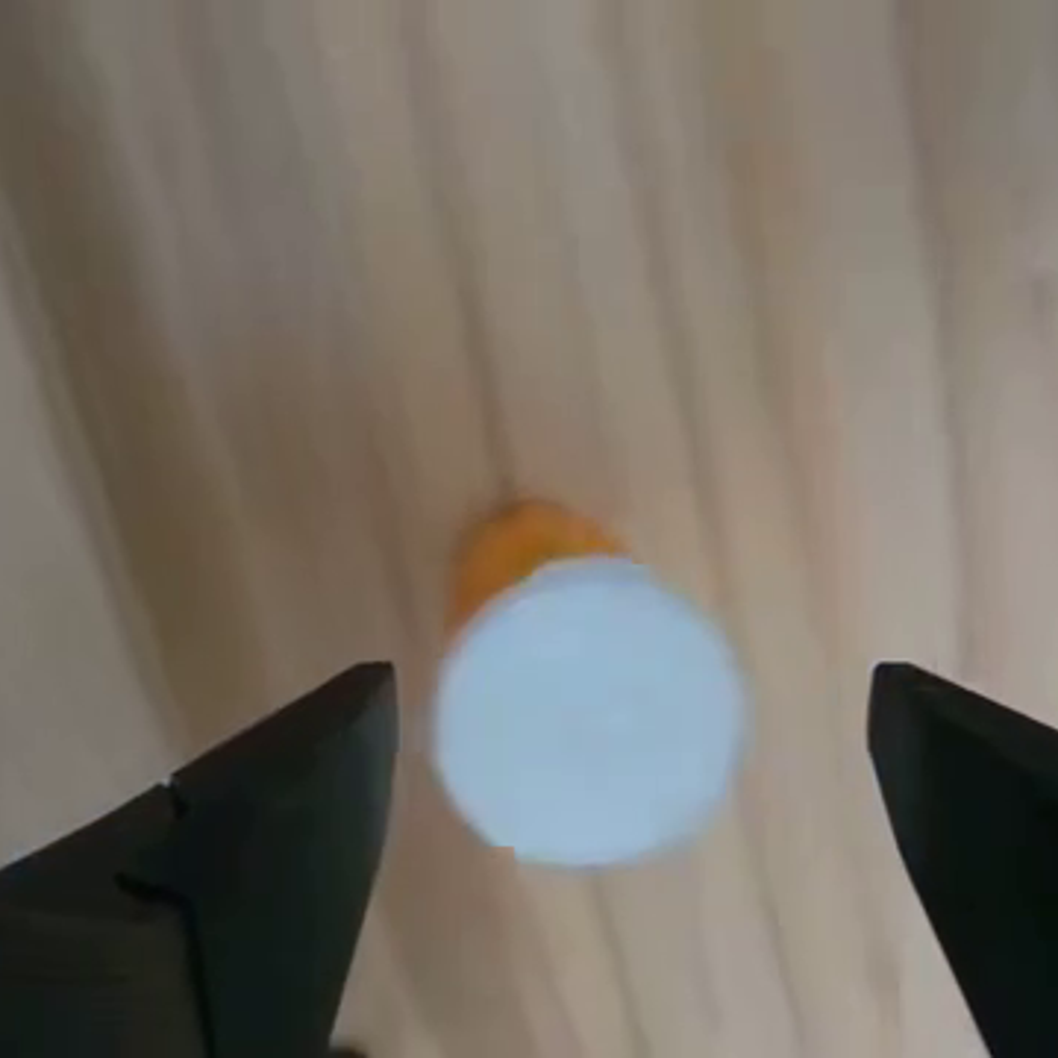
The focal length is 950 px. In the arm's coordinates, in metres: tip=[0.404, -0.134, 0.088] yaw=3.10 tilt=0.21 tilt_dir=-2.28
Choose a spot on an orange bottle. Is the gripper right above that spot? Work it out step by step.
Orange bottle: pixel (586, 706)
Where the gripper would land: (610, 631)
Gap right in the picture ≈ -0.004 m
Gap up in the picture ≈ -0.011 m
Picture right, in the arm's axes = (cos(yaw), sin(yaw)) = (cos(3.10), sin(3.10)) = (-0.999, 0.042)
Picture up, in the arm's axes = (-sin(yaw), cos(yaw)) = (-0.042, -0.999)
Move = gap right × picture right + gap up × picture up = -0.004 × (-0.999, 0.042) + (-0.011) × (-0.042, -0.999) = (0.004, 0.011) m
Goal = tip + move = (0.404, -0.134) + (0.004, 0.011) = (0.408, -0.123) m
Length of the move = √(0.004² + 0.011²) = 0.012 m
Lined up (within 0.02 m)? 0.012 < 0.02, so yes
